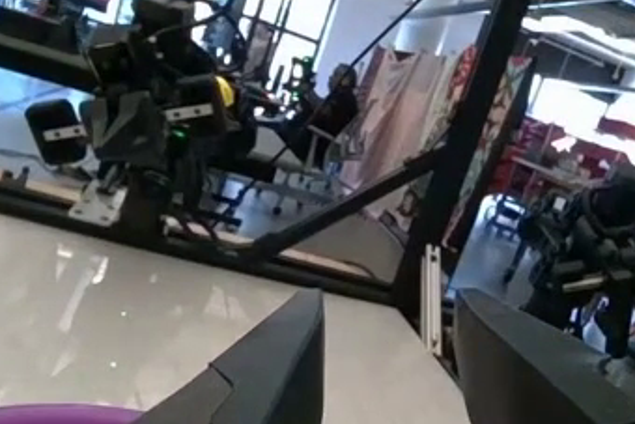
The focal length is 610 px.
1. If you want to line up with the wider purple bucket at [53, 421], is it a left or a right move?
left
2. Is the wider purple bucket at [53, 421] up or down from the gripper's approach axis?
down
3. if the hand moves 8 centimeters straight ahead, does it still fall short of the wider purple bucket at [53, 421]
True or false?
false
